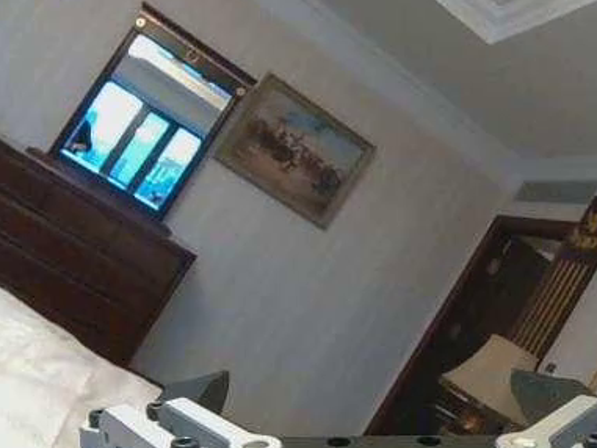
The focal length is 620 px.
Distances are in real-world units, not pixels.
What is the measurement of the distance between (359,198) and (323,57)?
0.869m

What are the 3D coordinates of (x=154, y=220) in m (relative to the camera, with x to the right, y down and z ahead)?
(-0.797, -0.021, 3.491)

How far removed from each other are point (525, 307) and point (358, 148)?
1.374m

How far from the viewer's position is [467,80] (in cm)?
339.7

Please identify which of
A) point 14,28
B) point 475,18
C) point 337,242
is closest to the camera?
point 475,18

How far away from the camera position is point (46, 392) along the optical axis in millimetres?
1210

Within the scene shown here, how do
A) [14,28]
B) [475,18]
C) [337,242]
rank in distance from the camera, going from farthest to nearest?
[337,242]
[14,28]
[475,18]

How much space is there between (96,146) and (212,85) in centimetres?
71.7

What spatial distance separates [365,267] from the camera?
151.15 inches

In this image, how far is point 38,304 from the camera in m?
2.987

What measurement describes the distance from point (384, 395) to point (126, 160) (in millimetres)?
2136

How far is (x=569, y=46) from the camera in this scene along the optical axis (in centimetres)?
255.0

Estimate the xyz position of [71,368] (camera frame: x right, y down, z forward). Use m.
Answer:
(-0.505, 0.324, 1.397)

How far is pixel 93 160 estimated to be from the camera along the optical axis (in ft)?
11.247

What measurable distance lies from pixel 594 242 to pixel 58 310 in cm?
262.0

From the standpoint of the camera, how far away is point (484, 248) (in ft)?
12.700

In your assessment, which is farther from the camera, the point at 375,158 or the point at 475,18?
the point at 375,158

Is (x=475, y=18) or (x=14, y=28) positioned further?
(x=14, y=28)

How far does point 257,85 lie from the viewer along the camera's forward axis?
361.0cm

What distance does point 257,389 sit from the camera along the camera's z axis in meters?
3.728

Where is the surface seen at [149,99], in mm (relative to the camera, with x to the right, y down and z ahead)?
(-814, -684, 3467)

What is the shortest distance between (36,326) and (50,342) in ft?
0.249
